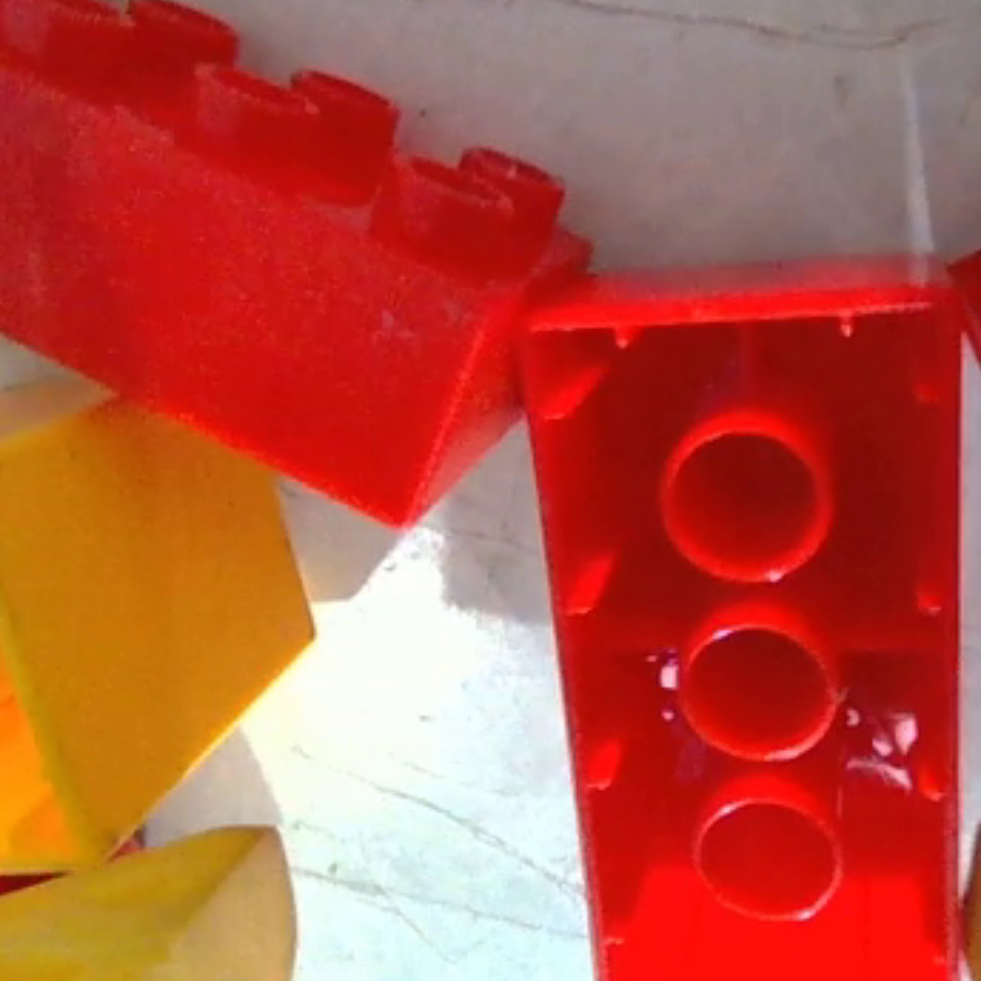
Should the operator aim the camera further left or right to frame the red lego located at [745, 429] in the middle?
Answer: right
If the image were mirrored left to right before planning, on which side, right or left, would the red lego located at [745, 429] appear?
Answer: left
